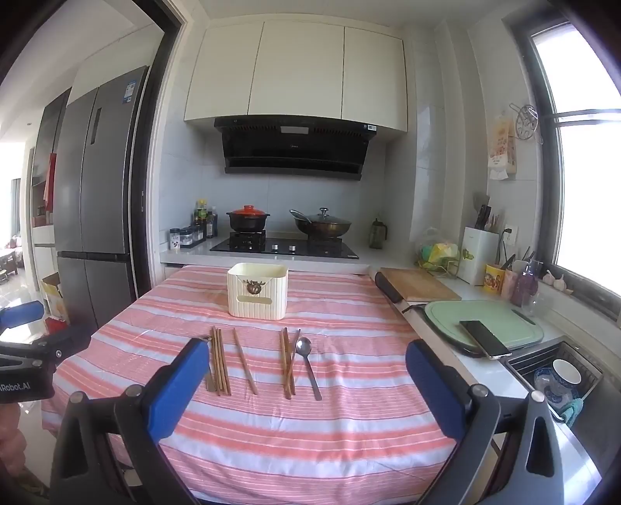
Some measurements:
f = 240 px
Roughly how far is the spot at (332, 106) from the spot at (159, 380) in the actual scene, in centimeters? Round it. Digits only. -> 133
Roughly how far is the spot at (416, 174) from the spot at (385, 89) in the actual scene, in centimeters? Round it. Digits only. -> 54
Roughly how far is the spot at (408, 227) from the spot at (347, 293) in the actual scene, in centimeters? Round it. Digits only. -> 56
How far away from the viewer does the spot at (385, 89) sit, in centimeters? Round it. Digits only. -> 100
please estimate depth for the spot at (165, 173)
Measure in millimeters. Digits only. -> 972
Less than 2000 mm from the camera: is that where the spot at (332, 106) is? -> Yes.
